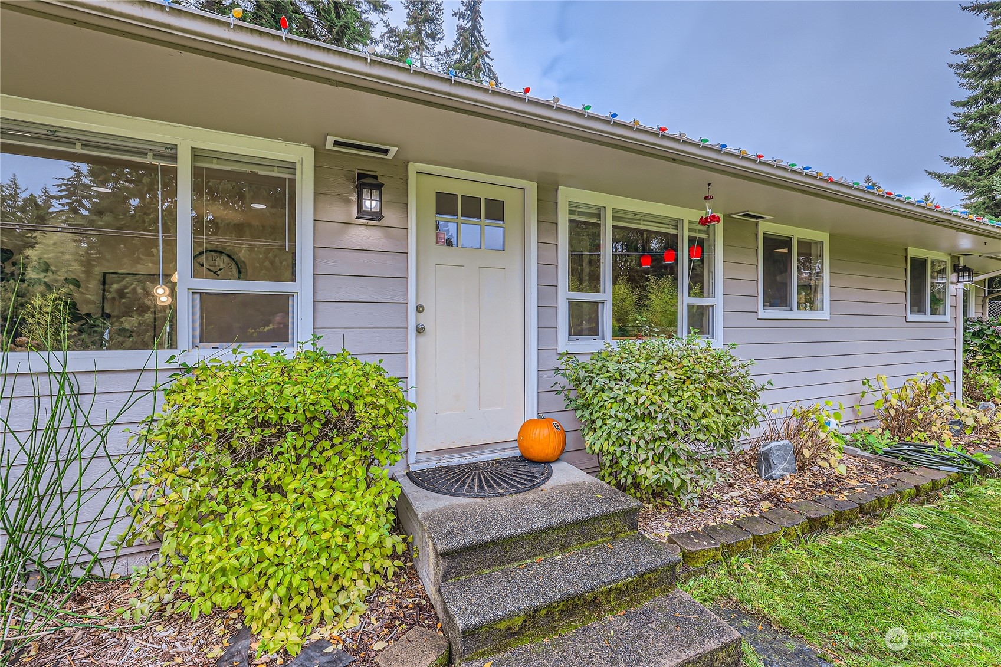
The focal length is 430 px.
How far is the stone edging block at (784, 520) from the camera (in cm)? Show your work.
Opposite edges: (775, 507), (802, 534)
Actual size ≈ 23.3 cm
Size in the image = √((802 − 775)² + (534 − 507)²) = 38 px
Depth = focal length × actual size / size in the image = 430 × 23.3 / 38 = 263.7 cm
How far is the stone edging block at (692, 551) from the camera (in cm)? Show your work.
Opposite edges: (669, 542), (719, 542)
Actual size ≈ 26.7 cm
Size in the image = 719 − 669 = 50 px
Depth = focal length × actual size / size in the image = 430 × 26.7 / 50 = 229.6 cm
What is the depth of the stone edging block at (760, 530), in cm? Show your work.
Opposite edges: (741, 518), (768, 548)
Actual size ≈ 23.4 cm
Size in the image = √((768 − 741)² + (548 − 518)²) = 40 px
Depth = focal length × actual size / size in the image = 430 × 23.4 / 40 = 251.6 cm
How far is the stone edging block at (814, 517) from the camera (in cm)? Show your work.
Opposite edges: (800, 500), (825, 528)
Actual size ≈ 23.9 cm
Size in the image = √((825 − 800)² + (528 − 500)²) = 38 px
Depth = focal length × actual size / size in the image = 430 × 23.9 / 38 = 270.4 cm
